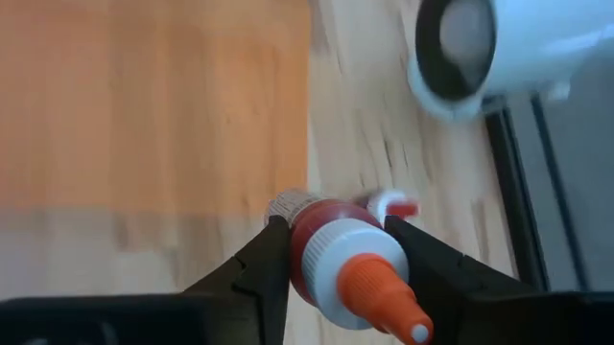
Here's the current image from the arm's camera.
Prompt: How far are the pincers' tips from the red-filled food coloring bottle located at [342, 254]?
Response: 29 millimetres

